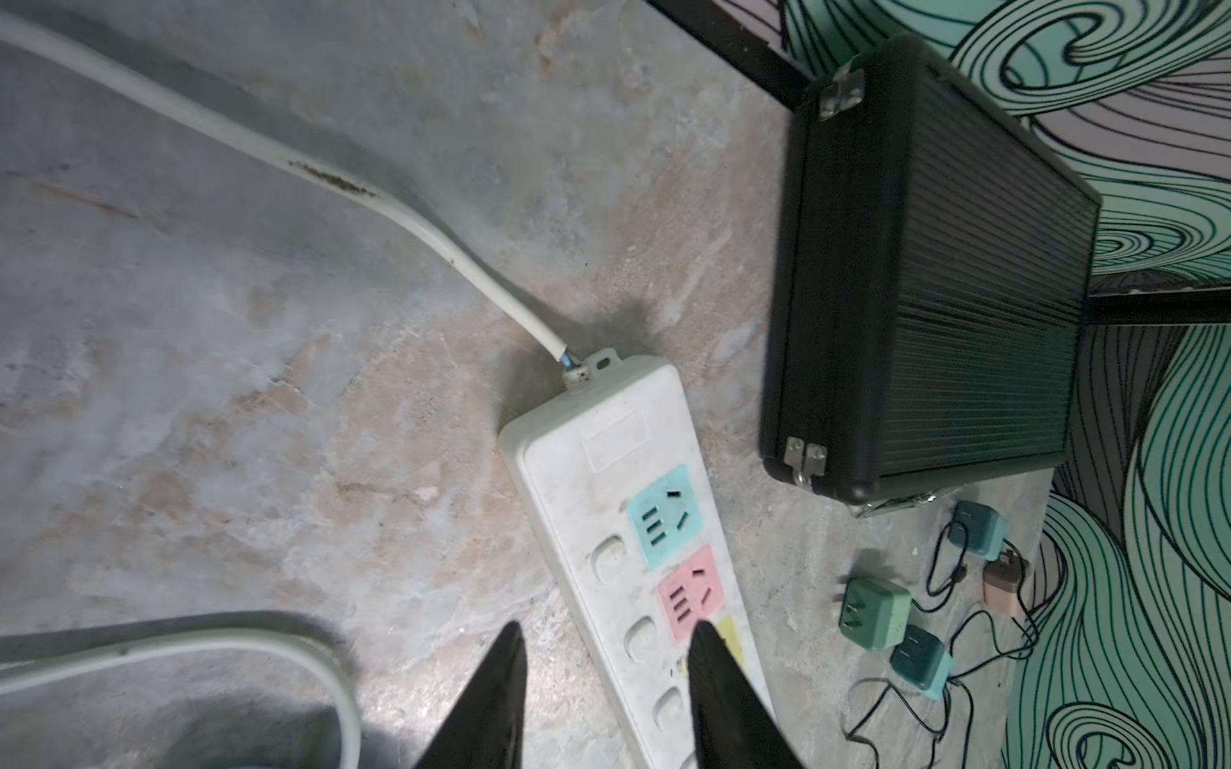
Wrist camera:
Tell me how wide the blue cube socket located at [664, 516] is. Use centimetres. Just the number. 3.3
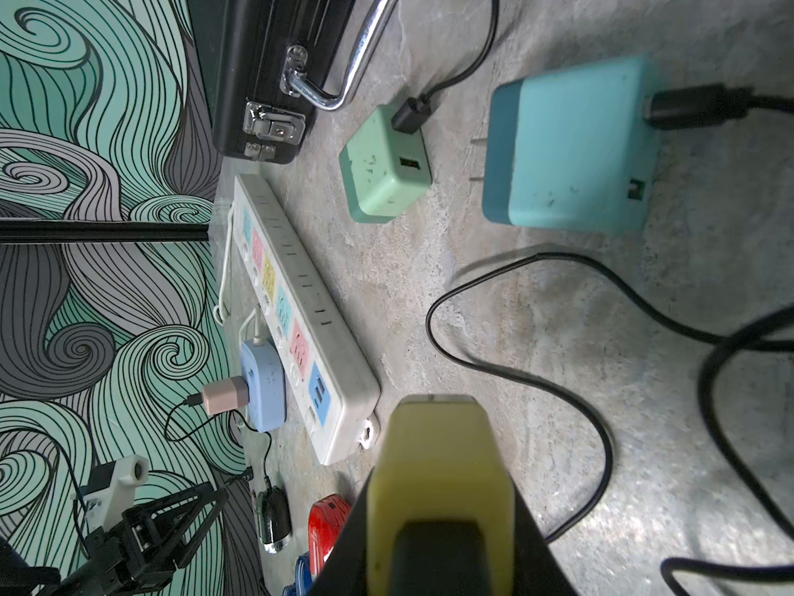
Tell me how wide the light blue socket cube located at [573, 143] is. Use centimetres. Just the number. 4.9
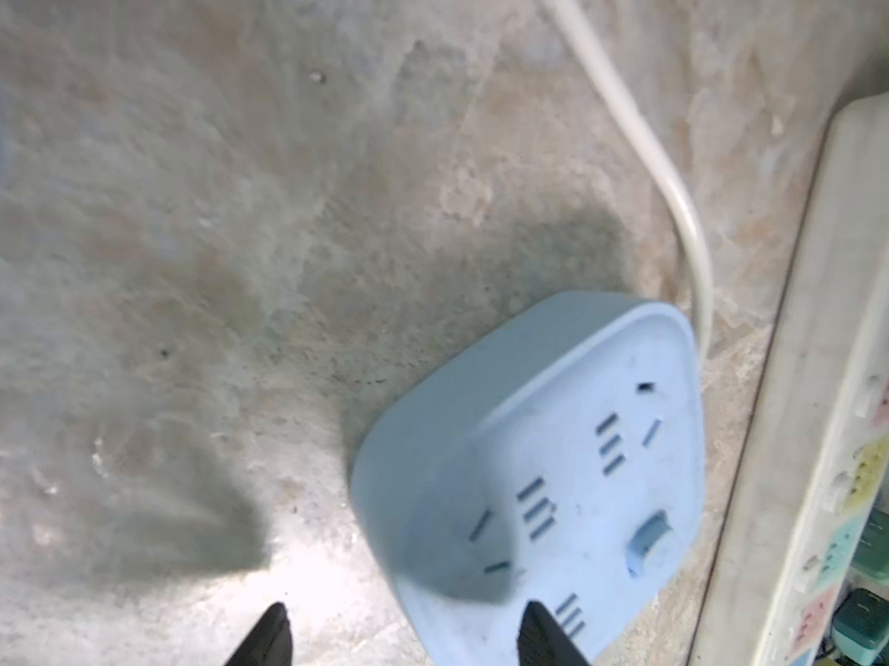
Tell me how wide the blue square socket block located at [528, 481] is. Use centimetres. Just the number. 9.4
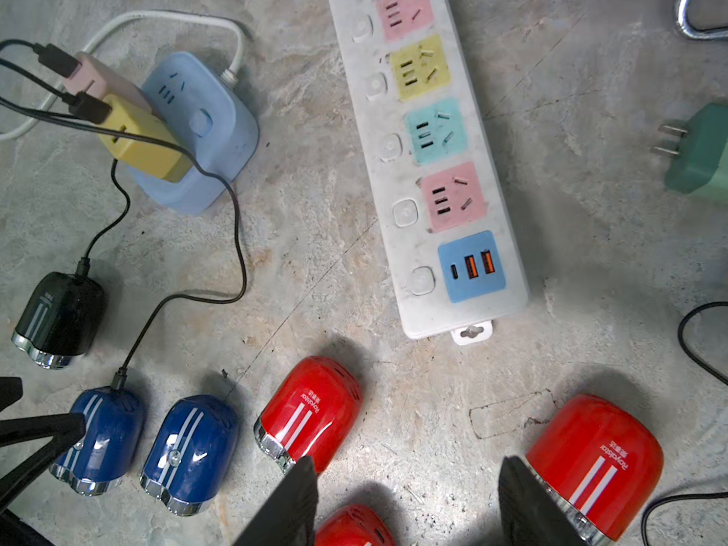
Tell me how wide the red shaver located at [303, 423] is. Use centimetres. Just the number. 5.4
